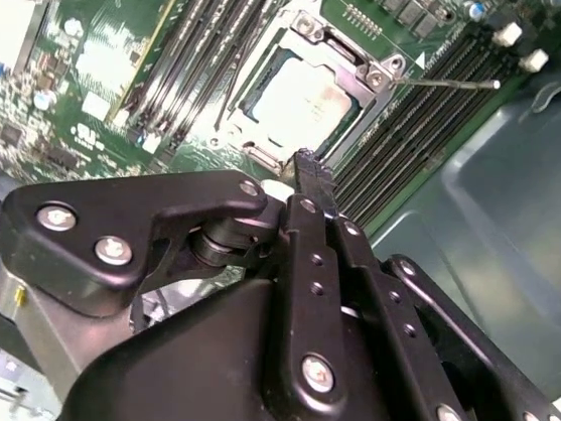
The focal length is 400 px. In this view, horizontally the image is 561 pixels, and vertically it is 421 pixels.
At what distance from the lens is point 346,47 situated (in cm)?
20.5

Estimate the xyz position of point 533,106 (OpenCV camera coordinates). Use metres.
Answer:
(0.129, -0.053, 0.204)

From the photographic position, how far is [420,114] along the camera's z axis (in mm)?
223

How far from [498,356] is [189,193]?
0.277 ft

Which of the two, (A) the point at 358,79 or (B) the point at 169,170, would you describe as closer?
(A) the point at 358,79

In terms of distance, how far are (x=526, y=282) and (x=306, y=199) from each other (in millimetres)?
100

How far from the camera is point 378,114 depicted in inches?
8.83

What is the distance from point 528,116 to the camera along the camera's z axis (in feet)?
0.678

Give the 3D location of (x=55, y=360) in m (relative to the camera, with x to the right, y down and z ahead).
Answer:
(-0.037, 0.025, 0.065)

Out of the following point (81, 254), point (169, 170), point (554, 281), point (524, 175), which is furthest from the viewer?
point (169, 170)

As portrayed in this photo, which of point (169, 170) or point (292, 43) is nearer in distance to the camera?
point (292, 43)

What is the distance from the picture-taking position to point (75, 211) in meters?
0.074

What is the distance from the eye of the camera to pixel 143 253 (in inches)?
2.90

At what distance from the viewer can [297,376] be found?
0.199 ft

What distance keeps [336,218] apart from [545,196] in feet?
0.349

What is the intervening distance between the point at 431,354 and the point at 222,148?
0.593 feet

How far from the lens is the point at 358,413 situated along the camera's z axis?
6.8 cm

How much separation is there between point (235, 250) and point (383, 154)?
150mm

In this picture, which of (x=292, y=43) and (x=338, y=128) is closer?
(x=292, y=43)

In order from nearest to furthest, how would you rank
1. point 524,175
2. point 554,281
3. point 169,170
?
point 554,281, point 524,175, point 169,170

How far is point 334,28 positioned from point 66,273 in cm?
17.9

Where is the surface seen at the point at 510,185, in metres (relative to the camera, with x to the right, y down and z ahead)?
(0.110, -0.012, 0.193)

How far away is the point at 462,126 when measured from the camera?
226 millimetres
